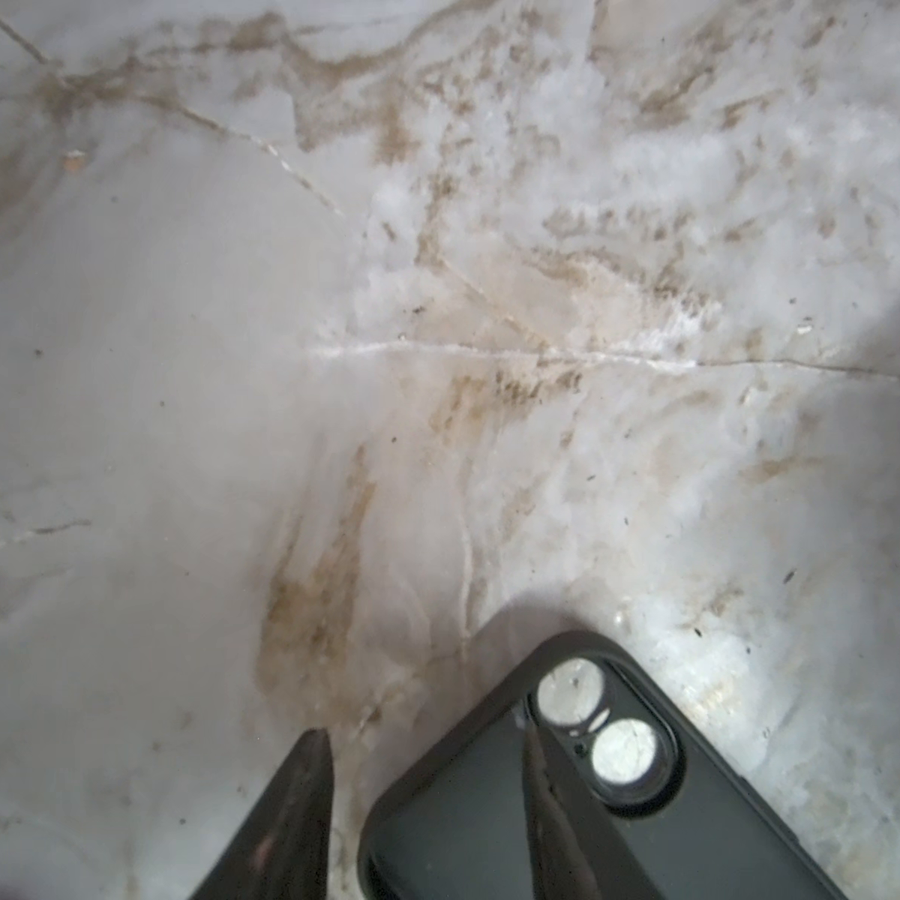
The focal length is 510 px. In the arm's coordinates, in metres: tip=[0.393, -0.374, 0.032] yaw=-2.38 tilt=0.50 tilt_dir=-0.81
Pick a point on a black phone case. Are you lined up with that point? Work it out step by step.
Black phone case: pixel (442, 835)
Where the gripper would land: (424, 715)
Error right in the image: about 0.003 m
Error up in the image: about -0.025 m
Image right, in the arm's axes = (cos(yaw), sin(yaw)) = (cos(-2.38), sin(-2.38)) = (-0.724, -0.690)
Image up, in the arm's axes = (-sin(yaw), cos(yaw)) = (0.690, -0.724)
Move = error right * image right + error up * image up = 0.003 * (-0.724, -0.690) + (-0.025) * (0.690, -0.724) = (-0.019, 0.016) m
Target = tip + move = (0.393, -0.374) + (-0.019, 0.016) = (0.374, -0.358) m
Length of the move = sqrt((-0.019)^2 + 0.016^2) = 0.025 m
Lined up (within 0.02 m)? 0.025 >= 0.02, so no
